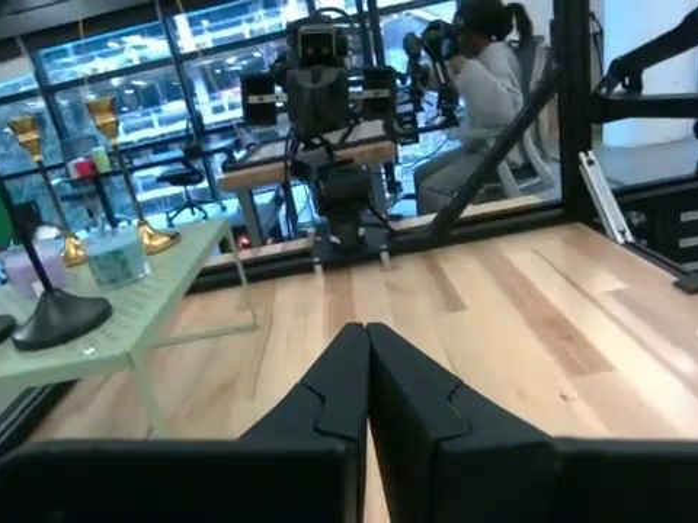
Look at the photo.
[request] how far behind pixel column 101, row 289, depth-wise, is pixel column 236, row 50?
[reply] 3.62 meters
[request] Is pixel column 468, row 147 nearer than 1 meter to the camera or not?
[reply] No
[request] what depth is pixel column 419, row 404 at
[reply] 0.07 meters
